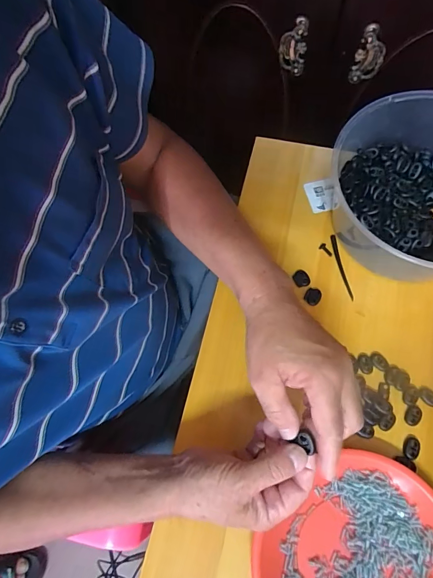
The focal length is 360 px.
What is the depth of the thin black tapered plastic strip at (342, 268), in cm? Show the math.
Endpoints: (331, 234), (351, 300)
Actual size ≈ 8.8 cm
Size in the image = √((351 - 331)² + (300 - 234)²) = 69 px
Depth = focal length × actual size / size in the image = 360 × 8.8 / 69 = 45.9 cm
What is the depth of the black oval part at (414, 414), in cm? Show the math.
Endpoints: (413, 404), (413, 426)
Actual size ≈ 2.3 cm
Size in the image = 426 - 404 = 22 px
Depth = focal length × actual size / size in the image = 360 × 2.3 / 22 = 37.6 cm
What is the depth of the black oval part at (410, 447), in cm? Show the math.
Endpoints: (411, 435), (411, 460)
Actual size ≈ 2.7 cm
Size in the image = 460 - 435 = 25 px
Depth = focal length × actual size / size in the image = 360 × 2.7 / 25 = 38.9 cm
